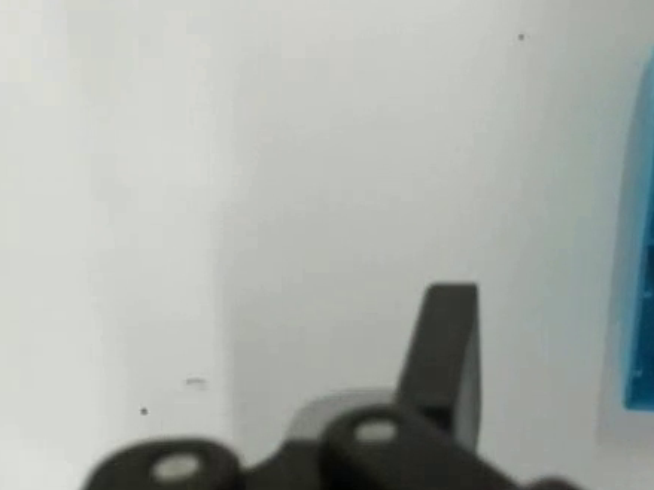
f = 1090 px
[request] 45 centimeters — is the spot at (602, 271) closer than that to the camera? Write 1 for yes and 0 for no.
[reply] 1
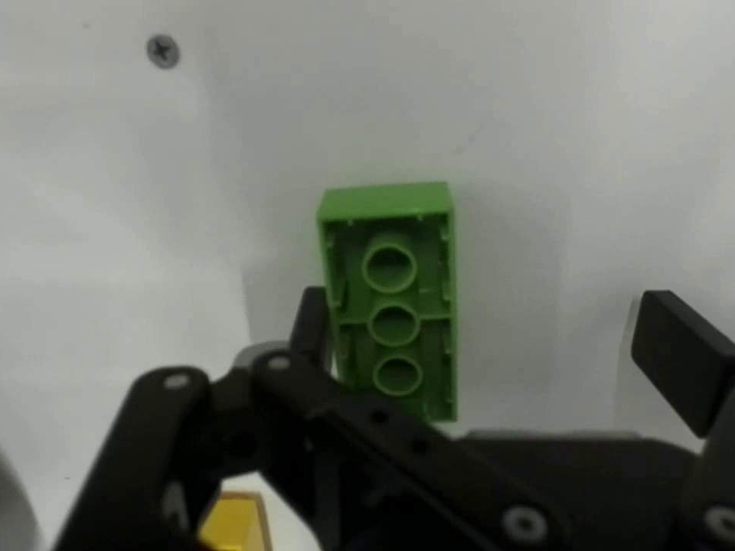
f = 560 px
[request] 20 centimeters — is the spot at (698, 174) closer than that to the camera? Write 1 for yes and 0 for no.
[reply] 1
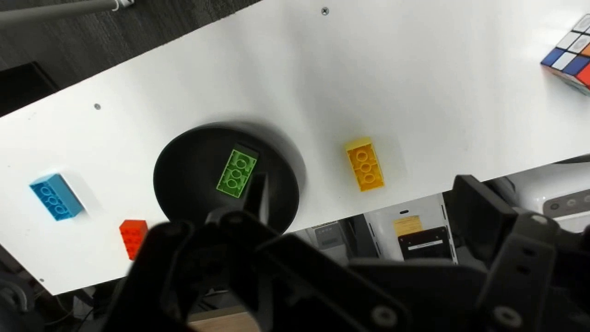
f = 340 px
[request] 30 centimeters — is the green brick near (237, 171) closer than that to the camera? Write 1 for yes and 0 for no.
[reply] 0
